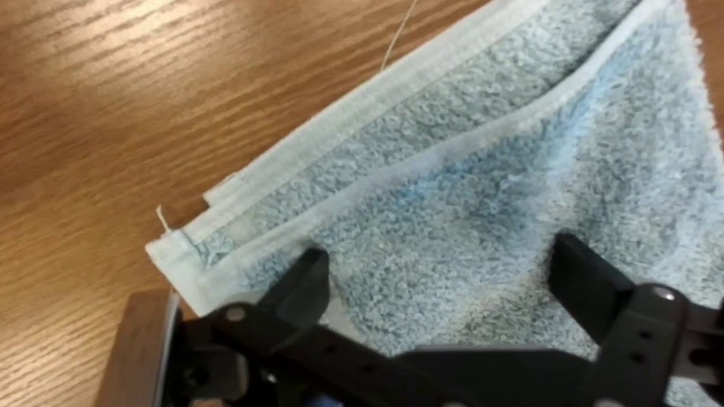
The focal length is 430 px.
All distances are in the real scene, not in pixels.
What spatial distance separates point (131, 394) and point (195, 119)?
85 mm

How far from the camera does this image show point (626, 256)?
0.159m

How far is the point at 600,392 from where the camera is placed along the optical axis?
2.86 inches

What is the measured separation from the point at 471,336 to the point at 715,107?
0.120 m

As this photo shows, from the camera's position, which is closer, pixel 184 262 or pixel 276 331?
pixel 276 331

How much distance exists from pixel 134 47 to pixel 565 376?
0.144m

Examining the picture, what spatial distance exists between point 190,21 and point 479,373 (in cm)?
12.5

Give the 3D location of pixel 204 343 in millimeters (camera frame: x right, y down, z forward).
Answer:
(-37, 33, 100)

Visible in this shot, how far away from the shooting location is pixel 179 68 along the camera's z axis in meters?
0.133

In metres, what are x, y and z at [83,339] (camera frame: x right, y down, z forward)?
(-0.098, 0.048, 0.152)

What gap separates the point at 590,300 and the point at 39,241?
17.7 cm

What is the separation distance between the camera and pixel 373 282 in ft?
0.503

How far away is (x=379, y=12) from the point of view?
0.135m

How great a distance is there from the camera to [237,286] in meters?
0.148

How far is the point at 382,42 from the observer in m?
0.137

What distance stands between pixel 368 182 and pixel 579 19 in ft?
0.280

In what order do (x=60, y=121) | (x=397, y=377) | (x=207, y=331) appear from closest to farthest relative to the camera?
(x=397, y=377) < (x=207, y=331) < (x=60, y=121)

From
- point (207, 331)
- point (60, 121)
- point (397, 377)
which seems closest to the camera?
point (397, 377)

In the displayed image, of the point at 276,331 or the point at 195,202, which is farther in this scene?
the point at 195,202

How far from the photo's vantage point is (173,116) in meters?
0.136

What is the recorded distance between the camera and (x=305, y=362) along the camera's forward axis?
0.084 meters

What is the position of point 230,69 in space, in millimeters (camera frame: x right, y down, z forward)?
(-41, -42, 135)

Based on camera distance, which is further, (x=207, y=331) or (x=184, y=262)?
(x=184, y=262)
